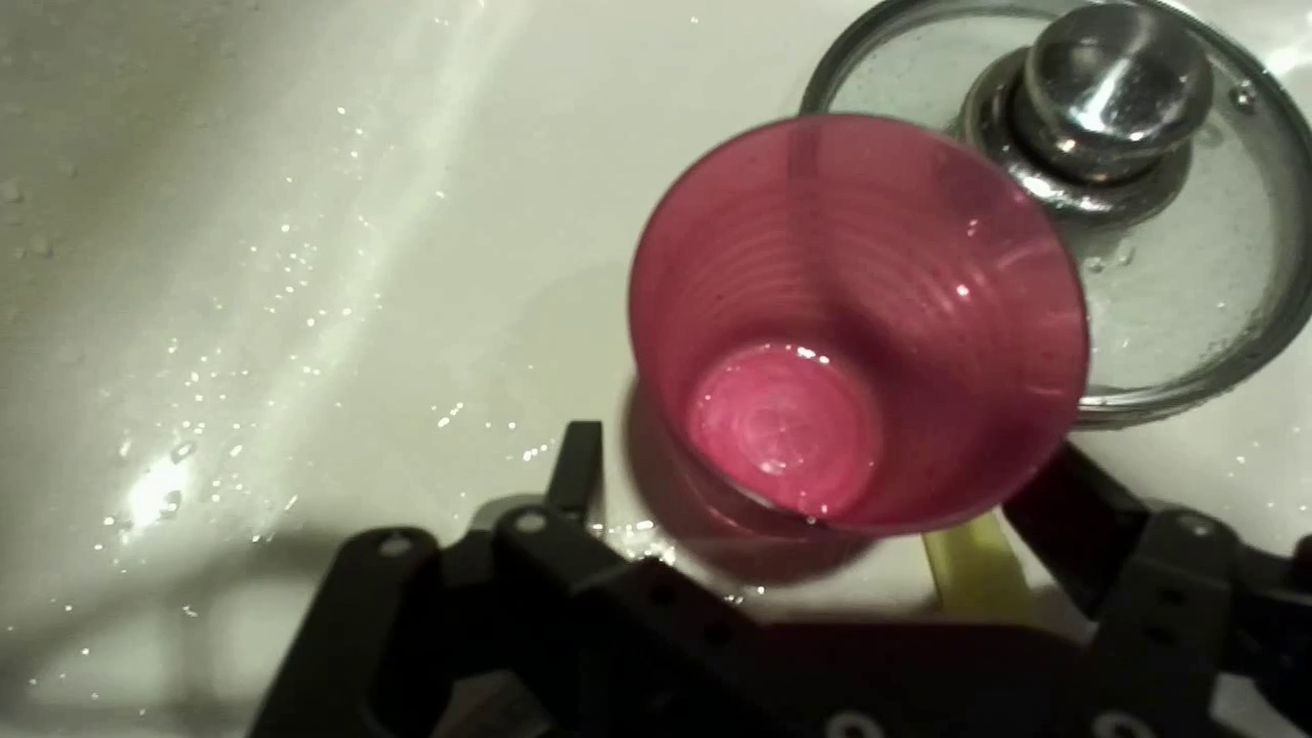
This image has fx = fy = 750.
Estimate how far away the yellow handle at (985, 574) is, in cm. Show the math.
Actual size ≈ 2.3 cm
Edge pixels: (936, 591), (1021, 563)
Size in the image = sqrt((1021 - 936)^2 + (591 - 563)^2) = 89 px
Depth = focal length * actual size / size in the image = 750 * 2.3 / 89 = 19.4 cm
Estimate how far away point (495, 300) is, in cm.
21.4
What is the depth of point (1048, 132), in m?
0.187
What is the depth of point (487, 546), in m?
0.115
